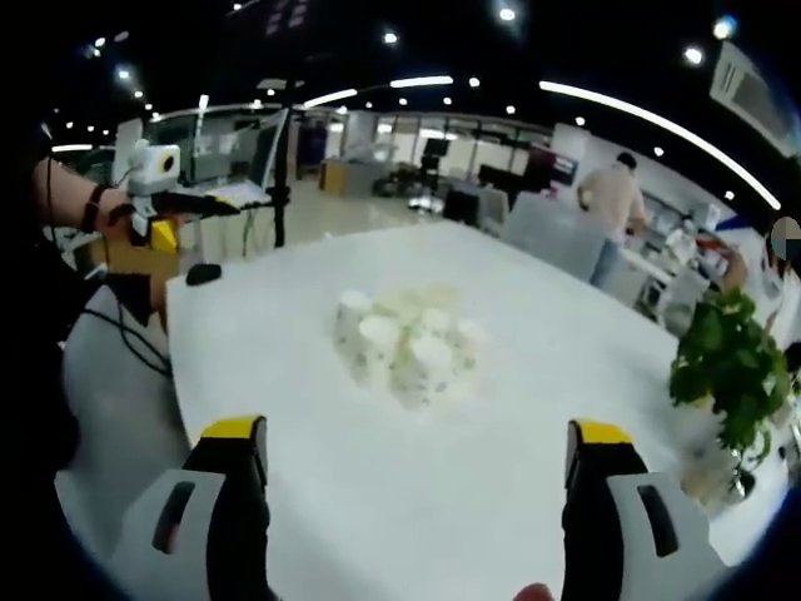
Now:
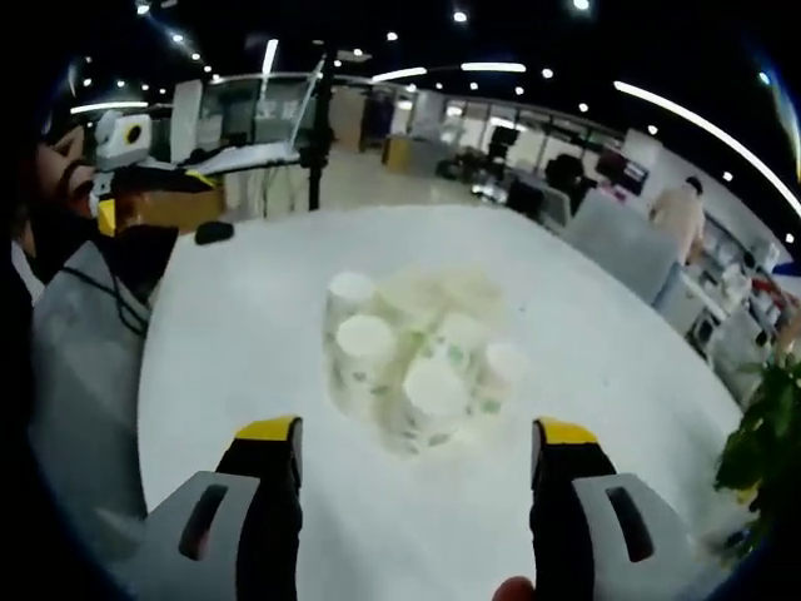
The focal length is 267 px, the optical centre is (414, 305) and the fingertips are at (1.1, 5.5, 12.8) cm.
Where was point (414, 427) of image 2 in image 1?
[425, 380]
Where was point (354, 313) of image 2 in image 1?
[363, 317]
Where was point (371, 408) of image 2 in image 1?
[388, 379]
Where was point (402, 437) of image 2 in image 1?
[416, 390]
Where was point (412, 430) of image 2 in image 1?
[424, 382]
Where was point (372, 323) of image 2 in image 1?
[380, 320]
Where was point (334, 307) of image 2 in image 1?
[346, 315]
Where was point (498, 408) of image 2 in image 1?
[473, 365]
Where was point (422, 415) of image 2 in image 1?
[430, 367]
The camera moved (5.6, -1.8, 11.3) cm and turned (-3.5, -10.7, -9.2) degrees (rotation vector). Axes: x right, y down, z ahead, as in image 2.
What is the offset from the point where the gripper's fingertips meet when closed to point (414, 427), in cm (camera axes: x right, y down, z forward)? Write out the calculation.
Match in image 1: (425, 380)
Lens distortion: too large to triangulate
Estimated depth ≈ 18.3 cm
Right of the camera ≈ 0.0 cm
Down from the camera ≈ 9.1 cm
From the fingertips = (right, down, depth) - fingertips = (0.0, 9.1, 18.3) - (1.1, 5.5, 12.8) = (-1.1, 3.6, 5.5) cm
Would the fingertips close on that exact spot? no
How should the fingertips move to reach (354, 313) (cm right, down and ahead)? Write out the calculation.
Match in image 1: (363, 317)
Lens distortion: small
Corrected for the turn = (363, 317) rotated by (3.5, 10.7, 9.2) degrees = (413, 296)
Shift in x = 413 - 354 = 59 px
Pixels from centre = 413 - 414 = -1 px
Depth = (focal length · move right - pixels from centre · move ahead) / shift = (267 · 5.6 - (-1) · 11.3) / 59 = (1495.2 - (-11.3)) / 59 = 1506.5 / 59 = 25.5 cm
Right of the camera = (x - centre x) · depth / focal length = (354 - 414) · 25.5 / 267 = -5.7 cm
Down from the camera = (y - centre y) · depth / focal length = (313 - 305) · 25.5 / 267 = 0.8 cm
From the fingertips = (right, down, depth) - fingertips = (-5.7, 0.8, 25.5) - (1.1, 5.5, 12.8) = (-6.8, -4.7, 12.7) cm
Would the fingertips close on that exact spot? no
